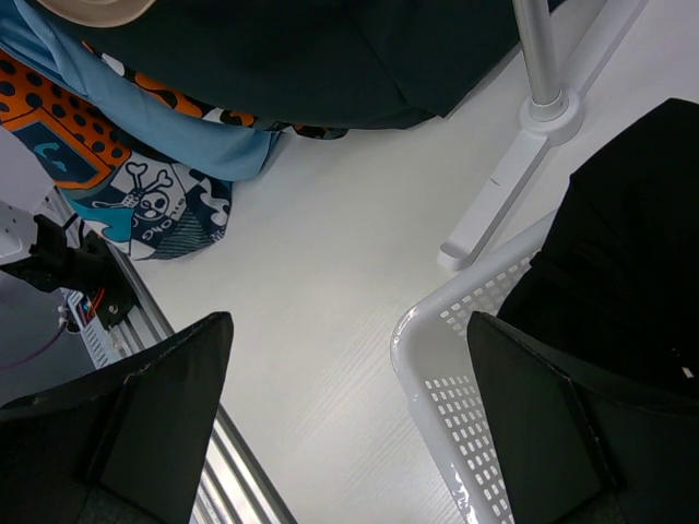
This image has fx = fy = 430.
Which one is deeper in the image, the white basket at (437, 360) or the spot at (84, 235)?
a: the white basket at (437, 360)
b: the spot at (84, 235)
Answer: b: the spot at (84, 235)
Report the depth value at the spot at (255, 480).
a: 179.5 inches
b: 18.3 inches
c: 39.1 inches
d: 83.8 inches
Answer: b: 18.3 inches
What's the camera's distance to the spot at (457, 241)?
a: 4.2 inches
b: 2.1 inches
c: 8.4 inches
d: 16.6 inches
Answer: d: 16.6 inches
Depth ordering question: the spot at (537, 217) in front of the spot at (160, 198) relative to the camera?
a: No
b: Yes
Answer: b: Yes
